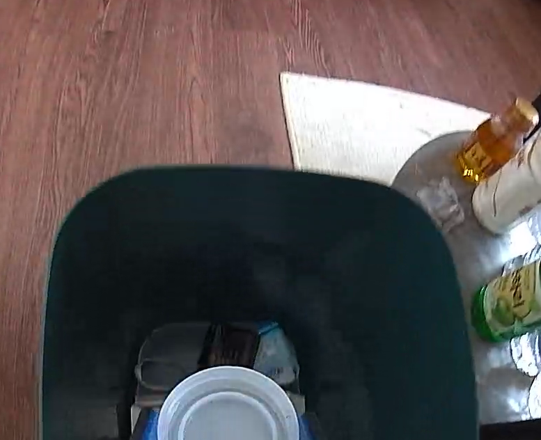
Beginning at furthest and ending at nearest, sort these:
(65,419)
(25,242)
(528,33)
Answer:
1. (528,33)
2. (25,242)
3. (65,419)

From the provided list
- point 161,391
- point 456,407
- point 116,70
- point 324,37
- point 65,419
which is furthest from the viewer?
point 324,37

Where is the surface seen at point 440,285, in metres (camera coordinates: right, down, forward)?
(0.103, 0.035, 0.243)

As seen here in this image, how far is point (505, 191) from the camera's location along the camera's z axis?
0.407m

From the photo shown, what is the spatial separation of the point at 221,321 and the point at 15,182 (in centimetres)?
33.8

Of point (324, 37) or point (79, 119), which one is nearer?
point (79, 119)

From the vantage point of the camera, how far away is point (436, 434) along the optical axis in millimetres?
222

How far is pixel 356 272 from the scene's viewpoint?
32.9cm

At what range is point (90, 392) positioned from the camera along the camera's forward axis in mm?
246

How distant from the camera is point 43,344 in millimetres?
165

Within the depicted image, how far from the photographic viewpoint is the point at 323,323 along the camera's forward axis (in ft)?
1.366

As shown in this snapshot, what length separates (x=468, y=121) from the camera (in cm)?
73.4

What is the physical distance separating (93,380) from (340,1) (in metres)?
0.862

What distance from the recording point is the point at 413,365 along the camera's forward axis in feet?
0.875

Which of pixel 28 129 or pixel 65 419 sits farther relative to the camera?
pixel 28 129

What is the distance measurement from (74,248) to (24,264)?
319mm

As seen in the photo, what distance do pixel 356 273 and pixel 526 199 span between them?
0.217 meters

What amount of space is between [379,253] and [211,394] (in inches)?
8.00

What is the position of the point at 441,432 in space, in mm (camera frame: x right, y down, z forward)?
(107, 121, 219)

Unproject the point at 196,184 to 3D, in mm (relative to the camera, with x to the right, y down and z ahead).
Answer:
(-41, -20, 237)

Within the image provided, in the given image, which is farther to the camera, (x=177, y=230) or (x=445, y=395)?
(x=177, y=230)

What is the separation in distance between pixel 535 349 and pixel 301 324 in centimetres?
26.3

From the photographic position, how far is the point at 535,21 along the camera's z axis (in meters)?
1.120
